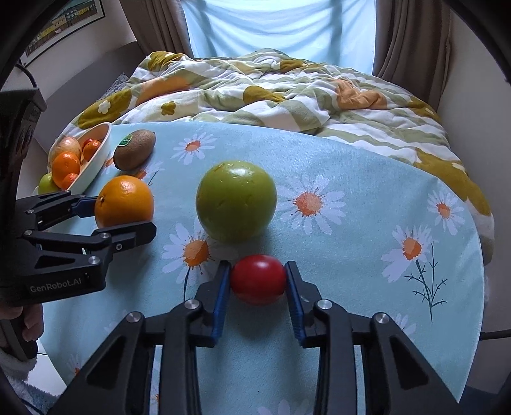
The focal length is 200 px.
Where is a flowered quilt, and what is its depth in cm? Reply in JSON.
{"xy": [325, 104], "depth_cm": 51.2}
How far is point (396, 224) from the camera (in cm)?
13.7
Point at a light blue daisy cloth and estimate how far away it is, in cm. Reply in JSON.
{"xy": [369, 228], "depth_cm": 13.9}
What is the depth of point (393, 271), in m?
0.118
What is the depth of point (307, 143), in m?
0.194
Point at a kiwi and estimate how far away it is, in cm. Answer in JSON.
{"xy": [135, 147], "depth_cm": 19.0}
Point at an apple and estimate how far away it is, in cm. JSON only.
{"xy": [236, 195], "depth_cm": 11.0}
